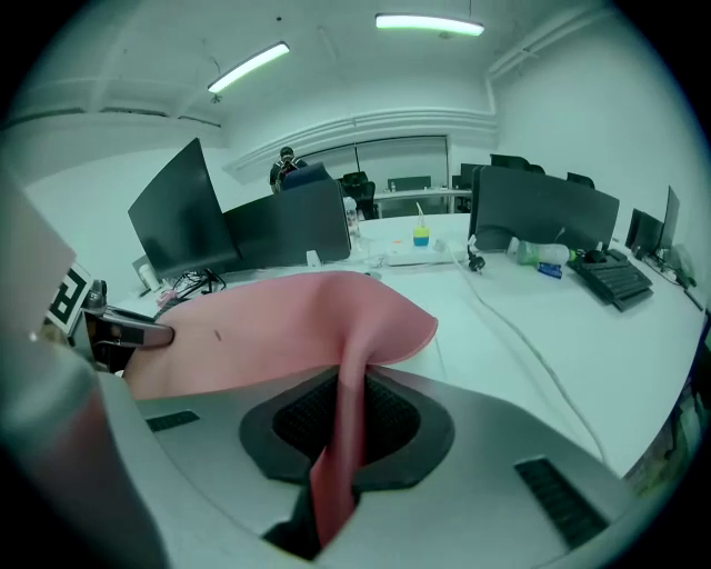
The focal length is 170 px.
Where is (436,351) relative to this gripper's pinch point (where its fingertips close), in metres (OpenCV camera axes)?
(0.133, 0.053, 0.117)

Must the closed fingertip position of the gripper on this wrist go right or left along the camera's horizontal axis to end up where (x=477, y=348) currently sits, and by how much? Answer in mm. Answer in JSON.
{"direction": "right", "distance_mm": 198}

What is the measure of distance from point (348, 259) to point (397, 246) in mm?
159

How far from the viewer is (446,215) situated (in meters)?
0.914

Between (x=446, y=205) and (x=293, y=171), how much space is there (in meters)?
3.049

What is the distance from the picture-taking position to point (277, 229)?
0.497 metres

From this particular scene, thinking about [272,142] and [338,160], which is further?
[338,160]

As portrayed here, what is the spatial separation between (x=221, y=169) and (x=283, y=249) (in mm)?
3839

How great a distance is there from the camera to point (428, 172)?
278.8 centimetres

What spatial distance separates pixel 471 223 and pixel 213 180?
4.021 m

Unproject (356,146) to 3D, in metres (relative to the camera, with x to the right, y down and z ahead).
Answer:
(0.091, -2.596, 2.729)

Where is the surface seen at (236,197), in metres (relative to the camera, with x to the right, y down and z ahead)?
(-2.501, -1.810, 3.002)

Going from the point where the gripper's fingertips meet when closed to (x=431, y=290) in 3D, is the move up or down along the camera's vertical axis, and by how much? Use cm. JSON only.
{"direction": "up", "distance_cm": 3.1}

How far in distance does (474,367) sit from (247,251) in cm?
71.4

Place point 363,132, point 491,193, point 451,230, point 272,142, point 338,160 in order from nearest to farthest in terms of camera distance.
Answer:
point 491,193, point 451,230, point 272,142, point 363,132, point 338,160

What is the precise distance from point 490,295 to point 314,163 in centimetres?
122.8

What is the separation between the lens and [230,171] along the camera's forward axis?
9.129 feet

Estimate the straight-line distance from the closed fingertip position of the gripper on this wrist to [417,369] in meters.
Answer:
0.156

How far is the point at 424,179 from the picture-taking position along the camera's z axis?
2640 mm

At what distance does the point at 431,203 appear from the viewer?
116.84 inches

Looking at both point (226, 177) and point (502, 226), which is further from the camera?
point (226, 177)

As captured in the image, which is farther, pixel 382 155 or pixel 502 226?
pixel 382 155

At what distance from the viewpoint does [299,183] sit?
3.373 feet

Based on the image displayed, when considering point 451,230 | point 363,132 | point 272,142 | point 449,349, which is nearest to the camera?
point 449,349

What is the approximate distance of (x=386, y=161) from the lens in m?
2.815

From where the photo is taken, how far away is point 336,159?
2919 millimetres

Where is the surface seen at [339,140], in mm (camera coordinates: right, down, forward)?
(-229, -2688, 2666)
